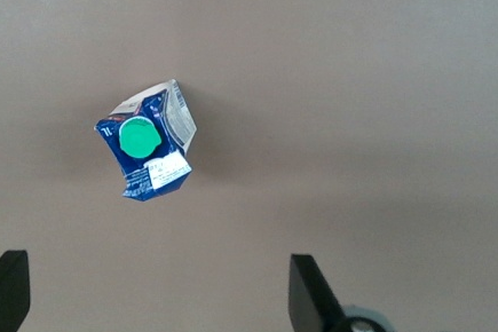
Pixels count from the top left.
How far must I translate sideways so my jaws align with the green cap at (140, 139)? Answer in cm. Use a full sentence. The sideways correction needed to align the end effector with the green cap at (140, 139) is 3.3 centimeters left.
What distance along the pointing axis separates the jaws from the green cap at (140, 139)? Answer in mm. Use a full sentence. In the pointing direction, the distance still to close between the jaws and the green cap at (140, 139) is 228 millimeters.
